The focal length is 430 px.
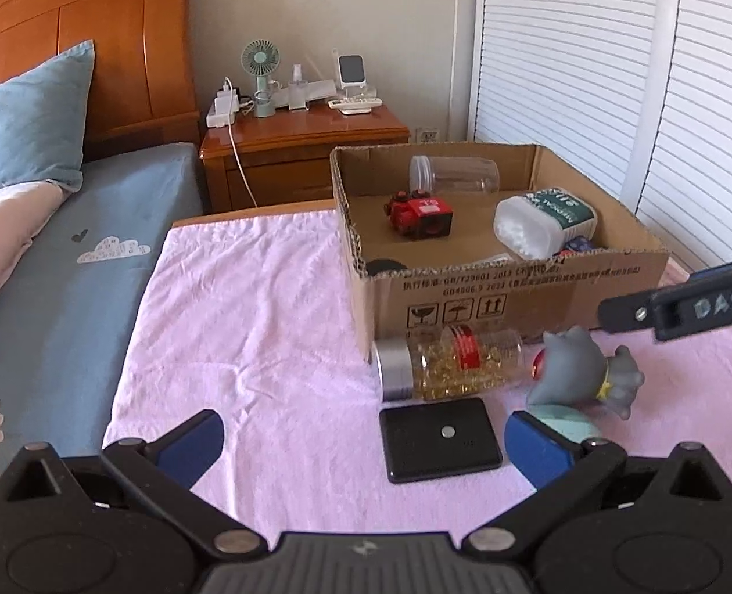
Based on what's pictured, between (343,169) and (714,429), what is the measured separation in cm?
42.8

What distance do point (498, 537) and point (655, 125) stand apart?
76.0 cm

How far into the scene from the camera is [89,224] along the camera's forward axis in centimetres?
66.1

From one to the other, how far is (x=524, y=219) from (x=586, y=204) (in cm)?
8.0

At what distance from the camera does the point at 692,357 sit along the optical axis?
0.959 feet

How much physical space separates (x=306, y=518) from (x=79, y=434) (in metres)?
0.272

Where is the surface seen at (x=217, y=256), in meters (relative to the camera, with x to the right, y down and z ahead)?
(-0.147, -0.040, 0.412)

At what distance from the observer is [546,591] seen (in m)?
0.045

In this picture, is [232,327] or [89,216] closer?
[232,327]

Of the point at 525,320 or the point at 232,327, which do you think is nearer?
the point at 525,320

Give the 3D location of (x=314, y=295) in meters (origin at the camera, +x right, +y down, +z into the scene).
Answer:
(-0.043, -0.001, 0.362)

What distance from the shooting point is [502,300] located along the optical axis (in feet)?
0.911

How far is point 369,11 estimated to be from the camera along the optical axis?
1.085 m

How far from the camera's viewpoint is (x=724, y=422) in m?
0.237

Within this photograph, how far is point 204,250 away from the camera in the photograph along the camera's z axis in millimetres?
423

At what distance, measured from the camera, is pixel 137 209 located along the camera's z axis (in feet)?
2.281

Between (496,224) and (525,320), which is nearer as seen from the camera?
(525,320)

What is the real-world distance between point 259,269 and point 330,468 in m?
0.214

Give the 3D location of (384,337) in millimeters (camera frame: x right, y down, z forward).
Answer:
(12, 26, 280)

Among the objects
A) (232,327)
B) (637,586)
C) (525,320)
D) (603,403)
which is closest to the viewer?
(637,586)

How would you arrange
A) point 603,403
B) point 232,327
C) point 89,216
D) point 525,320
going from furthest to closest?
point 89,216, point 232,327, point 525,320, point 603,403

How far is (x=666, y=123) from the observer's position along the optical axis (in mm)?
544

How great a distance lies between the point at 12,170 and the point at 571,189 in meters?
1.012
